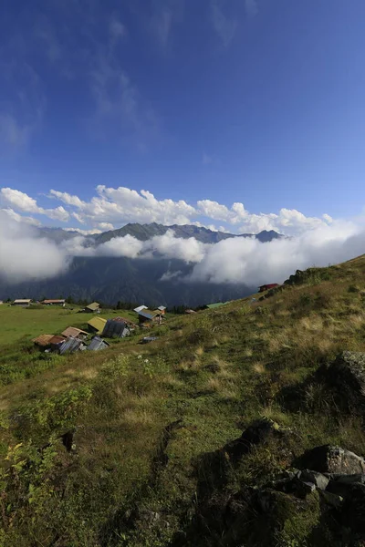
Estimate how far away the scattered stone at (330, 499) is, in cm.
333.0
